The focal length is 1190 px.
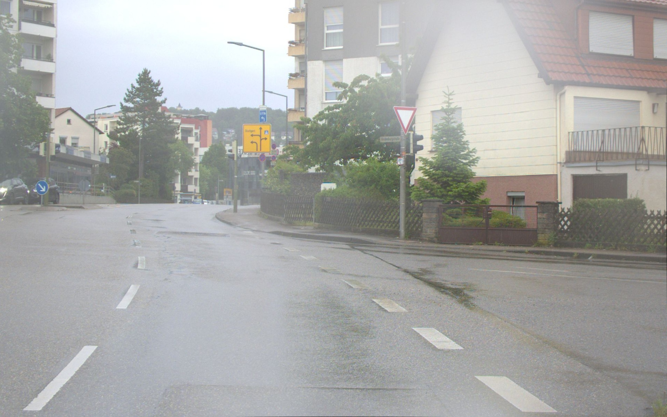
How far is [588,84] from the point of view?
32.7 m

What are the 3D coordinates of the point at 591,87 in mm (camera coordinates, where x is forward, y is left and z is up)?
(32791, -7170, 3192)

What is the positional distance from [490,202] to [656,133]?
568 cm

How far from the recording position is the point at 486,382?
9.49 metres

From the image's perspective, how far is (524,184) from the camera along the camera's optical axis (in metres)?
34.2

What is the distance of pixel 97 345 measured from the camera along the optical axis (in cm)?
1091

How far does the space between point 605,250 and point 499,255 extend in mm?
3188

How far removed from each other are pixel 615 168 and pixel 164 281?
16.8 m

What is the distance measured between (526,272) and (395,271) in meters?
2.24

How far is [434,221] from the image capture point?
1230 inches

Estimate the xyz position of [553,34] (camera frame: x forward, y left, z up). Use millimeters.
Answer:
(33394, -6243, 4722)

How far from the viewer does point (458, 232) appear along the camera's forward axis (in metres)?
30.7

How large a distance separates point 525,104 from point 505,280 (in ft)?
52.9

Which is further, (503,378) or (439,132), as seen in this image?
(439,132)

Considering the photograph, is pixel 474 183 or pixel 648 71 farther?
pixel 648 71

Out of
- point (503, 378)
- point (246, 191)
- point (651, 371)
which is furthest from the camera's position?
point (246, 191)

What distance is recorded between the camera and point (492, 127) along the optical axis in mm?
35631

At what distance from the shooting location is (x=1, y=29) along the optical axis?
72.5 m

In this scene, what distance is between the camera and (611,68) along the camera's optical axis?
3347 centimetres

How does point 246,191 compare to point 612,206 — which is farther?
point 246,191

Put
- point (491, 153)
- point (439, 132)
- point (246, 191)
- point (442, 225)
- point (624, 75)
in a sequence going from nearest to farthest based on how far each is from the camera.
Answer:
point (442, 225)
point (624, 75)
point (491, 153)
point (439, 132)
point (246, 191)

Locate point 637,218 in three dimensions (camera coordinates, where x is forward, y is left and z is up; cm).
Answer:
(2748, -708, -33)

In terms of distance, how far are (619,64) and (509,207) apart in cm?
511
